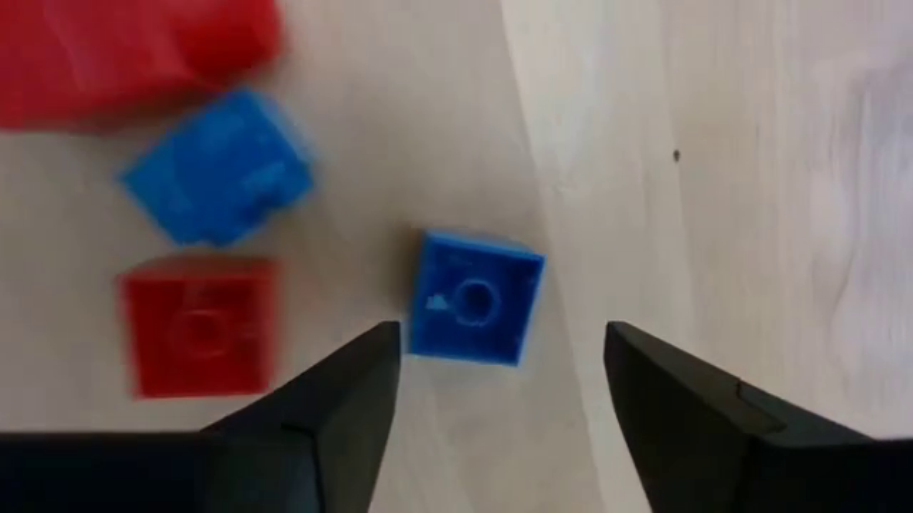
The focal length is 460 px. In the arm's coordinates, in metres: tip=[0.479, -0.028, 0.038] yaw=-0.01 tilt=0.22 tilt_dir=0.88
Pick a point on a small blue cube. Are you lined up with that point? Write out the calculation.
Small blue cube: at (475, 297)
Spot straight below the gripper: (485, 308)
Gap right in the picture ≈ -0.002 m
Gap up in the picture ≈ 0.003 m
Picture right, in the arm's axes = (cos(yaw), sin(yaw)) = (cos(-0.01), sin(-0.01)) = (1.000, -0.010)
Picture up, in the arm's axes = (-sin(yaw), cos(yaw)) = (0.010, 1.000)
Move = gap right · picture right + gap up · picture up = -0.002 · (1.000, -0.010) + 0.003 · (0.010, 1.000) = (-0.002, 0.003) m
Goal = tip + move = (0.479, -0.028) + (-0.002, 0.003) = (0.477, -0.025) m
Length of the move = √((-0.002)² + 0.003²) = 0.004 m
Lined up (within 0.02 m)? 0.004 < 0.02, so yes
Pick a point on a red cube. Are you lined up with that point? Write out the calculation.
Red cube: at (199, 327)
Spot straight below the gripper: (485, 308)
Gap right in the picture ≈ -0.075 m
Gap up in the picture ≈ -0.001 m
Picture right, in the arm's axes = (cos(yaw), sin(yaw)) = (cos(-0.01), sin(-0.01)) = (1.000, -0.010)
Picture up, in the arm's axes = (-sin(yaw), cos(yaw)) = (0.010, 1.000)
Move = gap right · picture right + gap up · picture up = -0.075 · (1.000, -0.010) + (-0.001) · (0.010, 1.000) = (-0.075, 0.000) m
Goal = tip + move = (0.479, -0.028) + (-0.075, 0.000) = (0.404, -0.028) m
Length of the move = √((-0.075)² + 0.000²) = 0.075 m
Lined up (within 0.02 m)? 0.075 ≥ 0.02, so no
